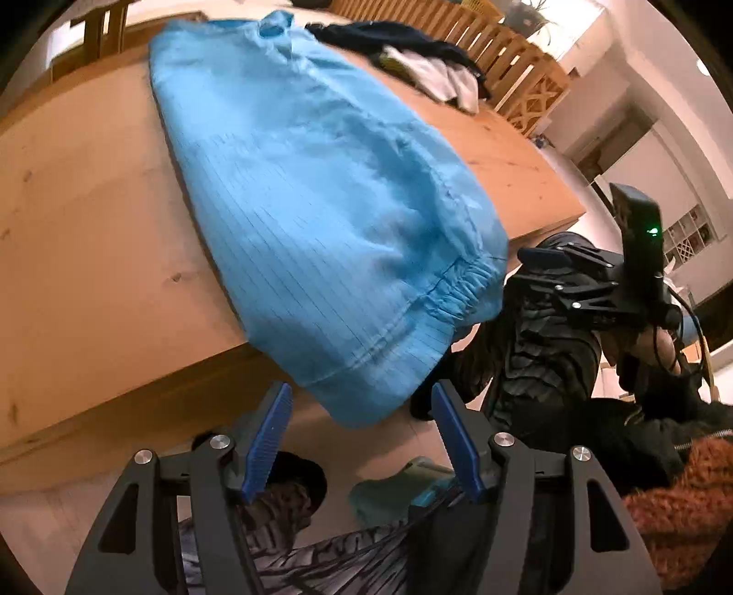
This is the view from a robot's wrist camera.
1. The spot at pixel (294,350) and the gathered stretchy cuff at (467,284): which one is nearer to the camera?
the spot at pixel (294,350)
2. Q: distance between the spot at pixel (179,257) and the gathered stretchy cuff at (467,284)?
roughly 16.7 cm
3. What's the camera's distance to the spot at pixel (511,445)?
roughly 6.9 cm
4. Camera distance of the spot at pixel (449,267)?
roughly 15.7 cm
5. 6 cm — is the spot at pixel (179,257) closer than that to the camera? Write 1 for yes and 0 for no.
0
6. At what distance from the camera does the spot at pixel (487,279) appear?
roughly 15.4 cm
